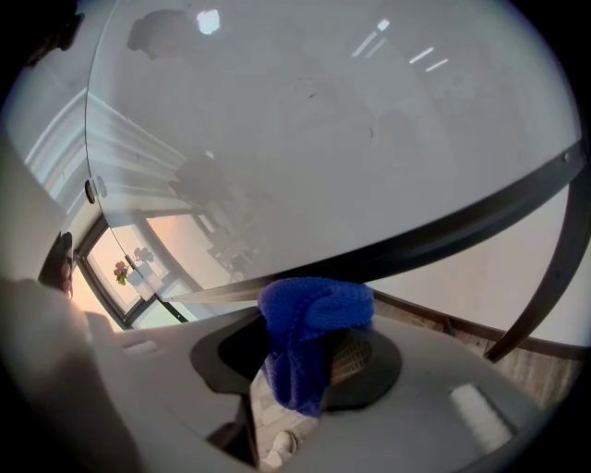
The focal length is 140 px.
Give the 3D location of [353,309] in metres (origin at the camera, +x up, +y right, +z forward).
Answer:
(-0.044, 0.034, 0.073)

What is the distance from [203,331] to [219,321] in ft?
0.046

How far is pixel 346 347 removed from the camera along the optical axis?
2.57 inches

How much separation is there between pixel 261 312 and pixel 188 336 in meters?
0.047

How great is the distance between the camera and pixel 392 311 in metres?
0.699

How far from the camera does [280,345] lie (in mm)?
78

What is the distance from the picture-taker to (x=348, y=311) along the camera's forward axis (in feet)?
0.239

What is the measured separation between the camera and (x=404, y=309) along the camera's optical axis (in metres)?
0.656

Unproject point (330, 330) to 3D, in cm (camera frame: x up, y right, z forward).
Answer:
(-5.6, 2.0, 7.2)

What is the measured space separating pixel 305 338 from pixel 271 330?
0.074 ft

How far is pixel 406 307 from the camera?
63.7 cm

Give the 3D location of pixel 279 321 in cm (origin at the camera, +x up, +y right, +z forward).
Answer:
(-5.4, -1.0, 7.9)

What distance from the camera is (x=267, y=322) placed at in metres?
0.081

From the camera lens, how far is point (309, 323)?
75 millimetres

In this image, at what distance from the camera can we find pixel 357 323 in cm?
7.0
